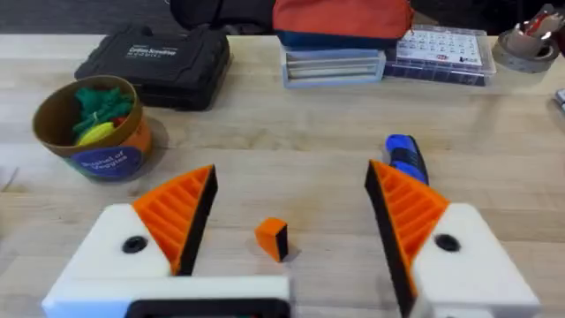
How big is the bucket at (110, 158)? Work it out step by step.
Physical size ≈ 15.2 cm
Edges: (75, 82), (108, 178)
Size in the image = √((108 − 75)² + (178 − 82)²) = 102 px
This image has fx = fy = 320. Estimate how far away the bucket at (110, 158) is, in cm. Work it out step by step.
Depth = focal length × physical size / size in the image = 320 × 15.2 / 102 = 47.7 cm
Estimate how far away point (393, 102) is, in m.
0.570
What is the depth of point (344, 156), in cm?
50.3
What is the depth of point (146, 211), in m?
0.138
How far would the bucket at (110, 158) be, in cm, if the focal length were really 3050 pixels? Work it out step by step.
Depth = focal length × physical size / size in the image = 3050 × 15.2 / 102 = 454.5 cm
